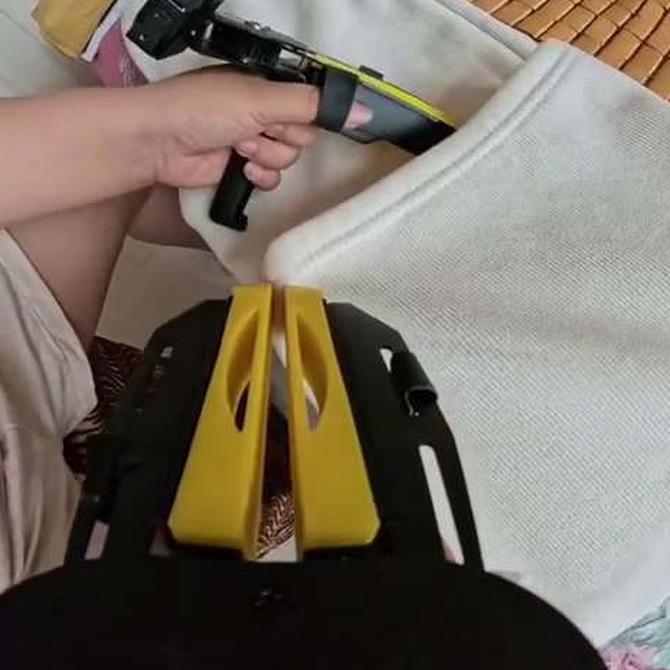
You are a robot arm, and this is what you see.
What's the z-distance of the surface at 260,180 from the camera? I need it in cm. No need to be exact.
23 cm
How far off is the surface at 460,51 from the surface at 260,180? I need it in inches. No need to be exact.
7 in
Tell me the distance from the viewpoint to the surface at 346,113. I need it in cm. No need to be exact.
19 cm
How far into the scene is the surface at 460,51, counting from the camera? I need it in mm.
250 mm
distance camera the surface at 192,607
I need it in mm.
46 mm
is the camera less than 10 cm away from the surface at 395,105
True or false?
False
